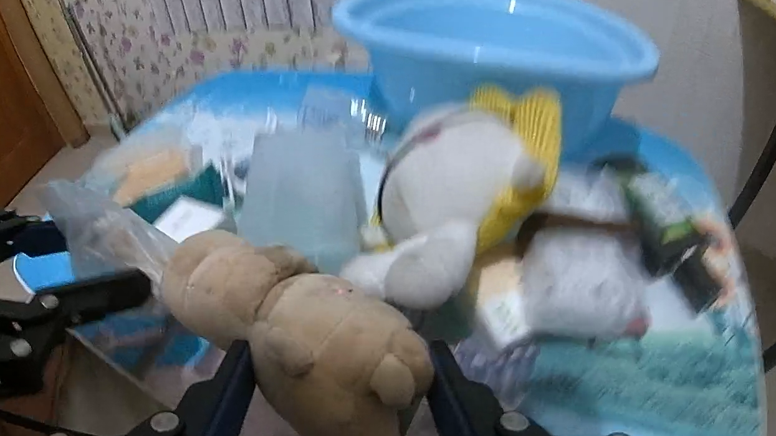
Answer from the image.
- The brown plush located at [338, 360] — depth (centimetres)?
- ~9.7 centimetres
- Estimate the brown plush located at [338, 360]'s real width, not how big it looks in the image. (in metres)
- ~0.042 metres
